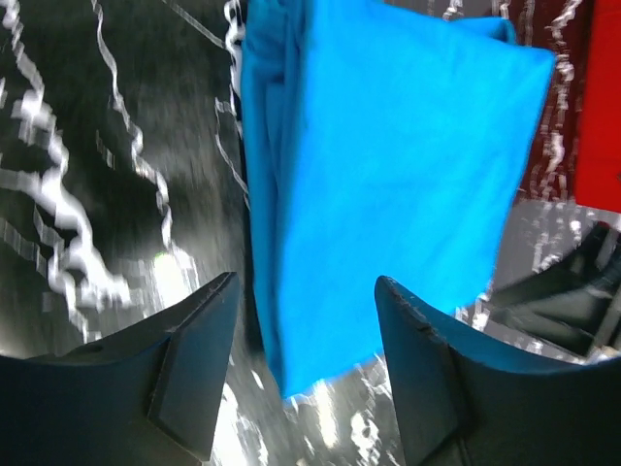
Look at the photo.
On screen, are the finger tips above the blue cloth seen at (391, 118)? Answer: No.
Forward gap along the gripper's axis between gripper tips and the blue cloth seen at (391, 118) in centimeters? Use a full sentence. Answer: The blue cloth lies ahead of the gripper tips, along the gripper axis, by 9.8 cm.
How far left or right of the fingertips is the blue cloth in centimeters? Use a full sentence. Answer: The side offset from the fingertips to the blue cloth works out to 4.4 cm right.
